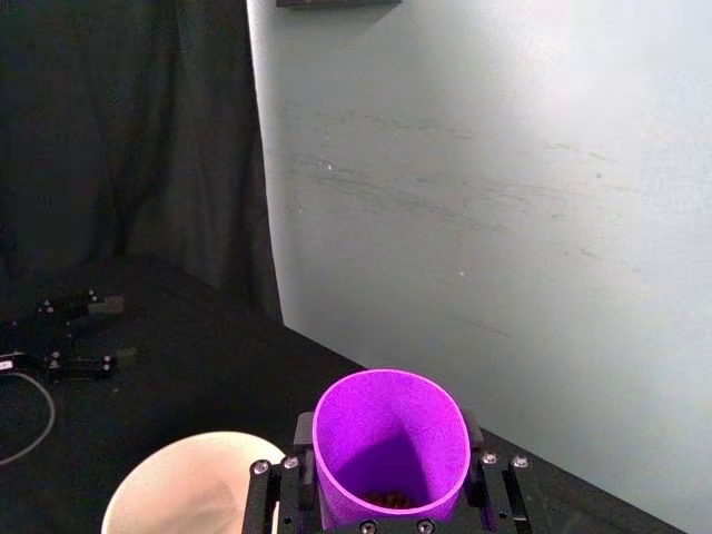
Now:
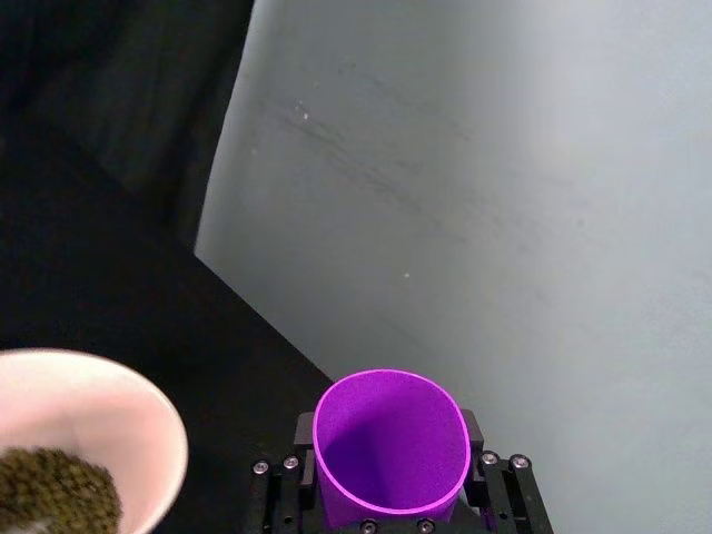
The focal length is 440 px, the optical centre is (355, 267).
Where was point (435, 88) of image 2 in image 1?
[425, 105]
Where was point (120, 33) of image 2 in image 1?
[168, 165]
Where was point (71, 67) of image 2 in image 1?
[144, 205]
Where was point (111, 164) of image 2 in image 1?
[196, 265]
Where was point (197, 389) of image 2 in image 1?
hidden
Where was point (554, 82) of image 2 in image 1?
[525, 61]
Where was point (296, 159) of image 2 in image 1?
[335, 206]
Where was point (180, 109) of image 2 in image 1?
[231, 202]
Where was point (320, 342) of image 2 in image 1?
[411, 353]
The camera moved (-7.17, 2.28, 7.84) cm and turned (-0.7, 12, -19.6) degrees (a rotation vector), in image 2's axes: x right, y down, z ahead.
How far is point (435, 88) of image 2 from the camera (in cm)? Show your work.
Same point in image 1: (425, 105)
Lens distortion: small
Without the rotation = (425, 105) rotated by (0.7, -12, 19.6) degrees = (384, 120)
Parallax in x = 384 - 435 = -51 px
Pixels from centre = 384 - 355 = 29 px
Depth = (focal length * move right - pixels from centre * move ahead) / parallax = (440 * (-7.17) - 29 * 7.84) / (-51) = (-3154.8 - 227.36) / (-51) = -3382.16 / (-51) = 66.3 cm
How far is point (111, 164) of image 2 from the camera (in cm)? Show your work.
Same point in image 1: (196, 265)
Lens distortion: small
Without the rotation = (196, 265) rotated by (0.7, -12, 19.6) degrees = (96, 184)
Parallax in y = 184 - 164 = 20 px
Pixels from centre = 184 - 267 = -83 px
Depth = (focal length * move down - pixels from centre * move ahead) / parallax = (440 * 2.28 - (-83) * 7.84) / 20 = (1003.2 - (-650.72)) / 20 = 1653.92 / 20 = 82.7 cm
